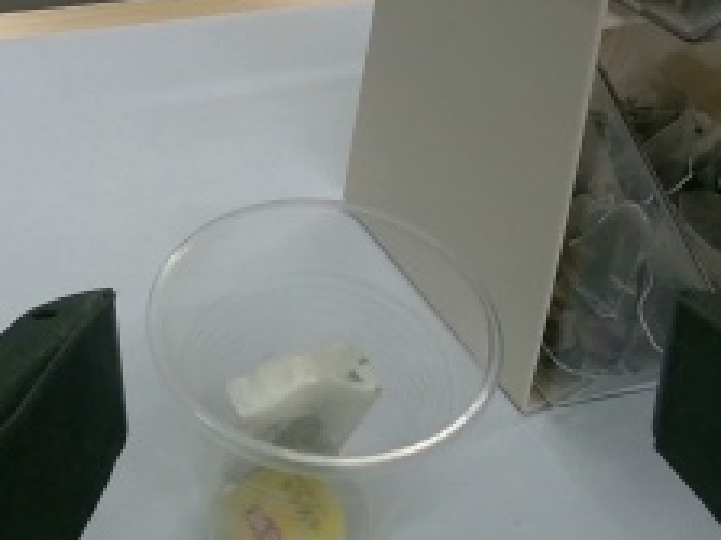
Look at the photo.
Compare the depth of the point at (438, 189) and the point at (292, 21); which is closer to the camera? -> Pretty sure it's the point at (438, 189).
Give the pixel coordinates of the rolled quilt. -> I don't see any rolled quilt in this image.
